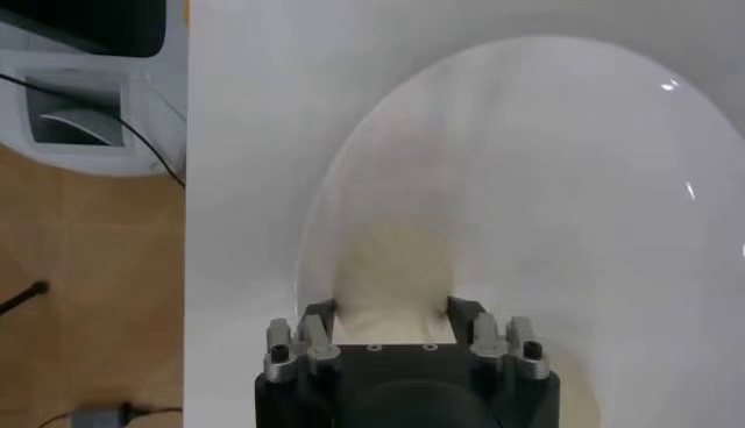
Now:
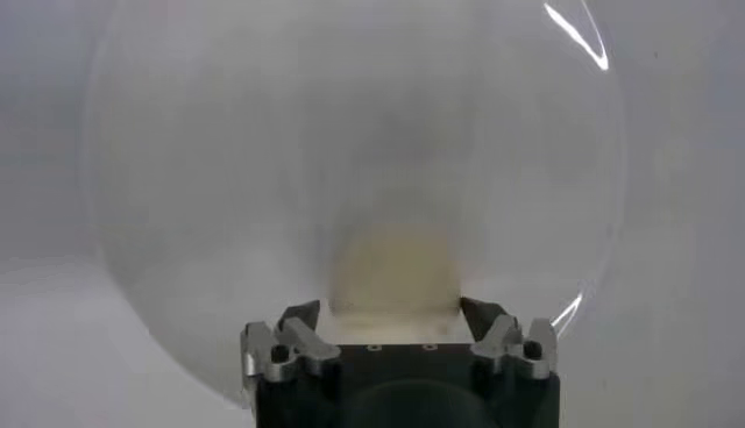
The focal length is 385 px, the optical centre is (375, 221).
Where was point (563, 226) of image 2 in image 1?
[706, 361]
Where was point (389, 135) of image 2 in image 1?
[544, 262]
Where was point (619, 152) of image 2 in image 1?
out of view
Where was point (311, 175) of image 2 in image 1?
[472, 292]
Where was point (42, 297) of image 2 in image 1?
[245, 371]
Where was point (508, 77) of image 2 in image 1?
[661, 218]
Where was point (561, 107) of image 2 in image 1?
[714, 249]
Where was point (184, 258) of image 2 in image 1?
hidden
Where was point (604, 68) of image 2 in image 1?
out of view
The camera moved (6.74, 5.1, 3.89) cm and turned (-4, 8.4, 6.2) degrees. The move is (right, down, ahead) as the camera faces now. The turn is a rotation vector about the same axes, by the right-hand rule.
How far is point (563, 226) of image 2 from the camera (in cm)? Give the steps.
Match in image 1: (706, 361)
Lens distortion: small
Corrected for the turn = (706, 361) rotated by (4, -8.4, -6.2) degrees = (623, 290)
Shift in y = 290 - 226 = 64 px
Pixels from centre = 290 - 221 = 69 px
Depth = (focal length × move down - pixels from centre × move ahead) / shift = (385 × 5.1 - 69 × 3.89) / 64 = (1963.5 - 268.41) / 64 = 1695.09 / 64 = 26.5 cm
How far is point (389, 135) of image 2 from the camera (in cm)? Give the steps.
Match in image 1: (544, 262)
Lens distortion: small
Corrected for the turn = (544, 262) rotated by (4, -8.4, -6.2) degrees = (482, 219)
Shift in x = 482 - 389 = 93 px
Pixels from centre = 482 - 375 = 107 px
Depth = (focal length × move right - pixels from centre × move ahead) / shift = (385 × 6.74 - 107 × 3.89) / 93 = (2594.9 - 416.23) / 93 = 2178.67 / 93 = 23.4 cm
